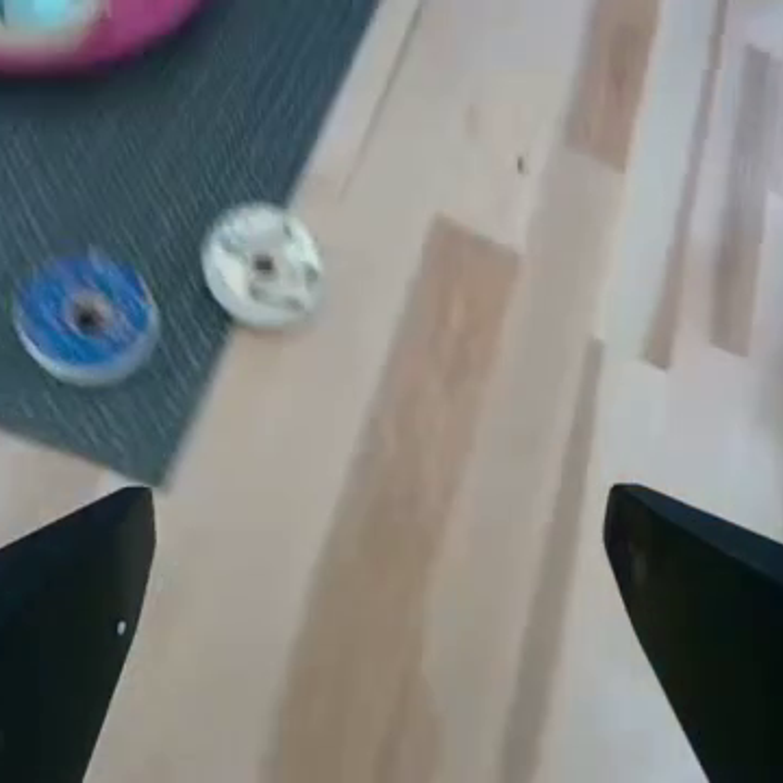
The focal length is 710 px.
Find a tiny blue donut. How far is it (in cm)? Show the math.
Location: (88, 312)
Endpoints: (40, 270), (135, 366)
Apparent size = √((135 − 40)² + (366 − 270)²) = 135 px
Physical size ≈ 5.0 cm
Distance from the camera = focal length × physical size ÷ apparent size = 710 × 5.0 ÷ 135 = 26.3 cm
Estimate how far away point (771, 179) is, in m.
0.396
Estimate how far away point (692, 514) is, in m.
0.094
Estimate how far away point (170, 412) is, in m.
0.271
